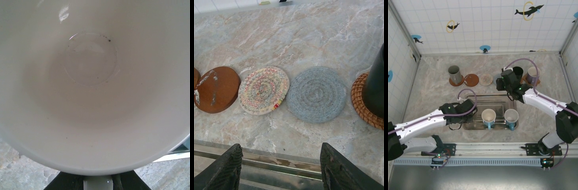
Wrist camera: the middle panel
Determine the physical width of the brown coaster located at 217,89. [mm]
Something like 106 mm.
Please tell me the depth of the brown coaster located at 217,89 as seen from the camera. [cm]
Its depth is about 32.7 cm.
